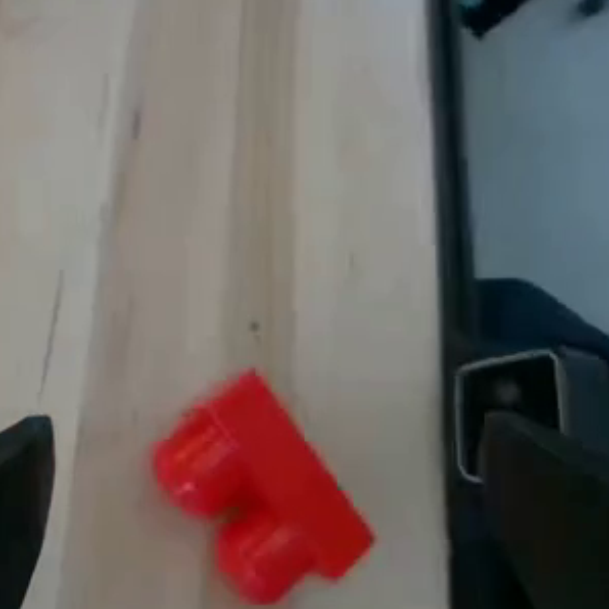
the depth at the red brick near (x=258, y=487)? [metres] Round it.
0.19 m
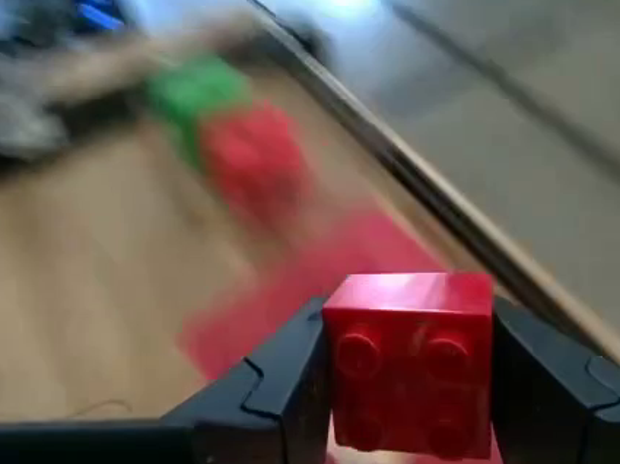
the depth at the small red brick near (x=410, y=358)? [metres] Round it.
0.09 m
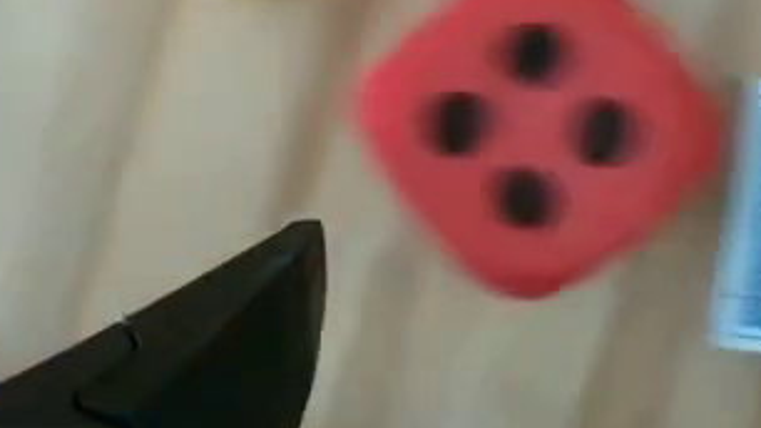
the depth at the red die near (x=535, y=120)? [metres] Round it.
0.20 m
